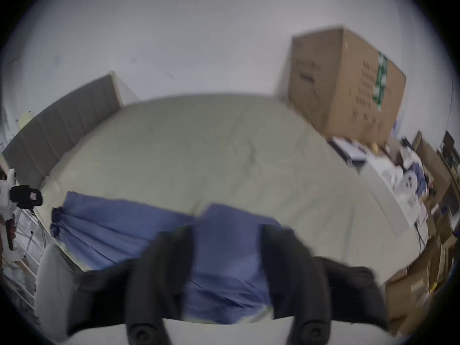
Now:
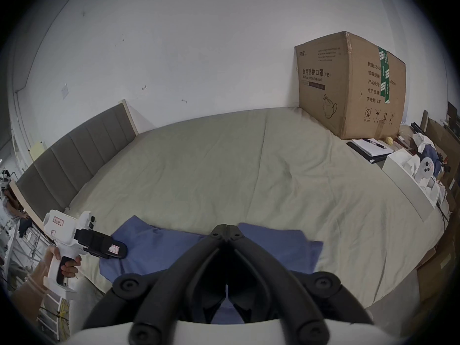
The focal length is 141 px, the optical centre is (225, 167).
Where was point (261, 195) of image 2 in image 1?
[220, 175]
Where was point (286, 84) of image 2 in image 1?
[277, 73]
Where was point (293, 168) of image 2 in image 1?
[260, 154]
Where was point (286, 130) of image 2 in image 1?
[266, 116]
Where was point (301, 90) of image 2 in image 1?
[291, 81]
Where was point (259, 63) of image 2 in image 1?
[253, 48]
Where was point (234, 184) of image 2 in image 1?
[197, 162]
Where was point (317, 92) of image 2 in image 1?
[306, 85]
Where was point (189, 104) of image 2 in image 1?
[176, 80]
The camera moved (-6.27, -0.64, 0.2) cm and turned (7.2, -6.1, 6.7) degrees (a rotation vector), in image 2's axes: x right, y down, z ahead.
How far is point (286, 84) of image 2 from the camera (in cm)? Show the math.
Same point in image 1: (277, 73)
Lens distortion: too large to triangulate
Estimated depth ≈ 90.5 cm
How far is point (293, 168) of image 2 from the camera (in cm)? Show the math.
Same point in image 1: (260, 154)
Lens distortion: too large to triangulate
Estimated depth ≈ 41.0 cm
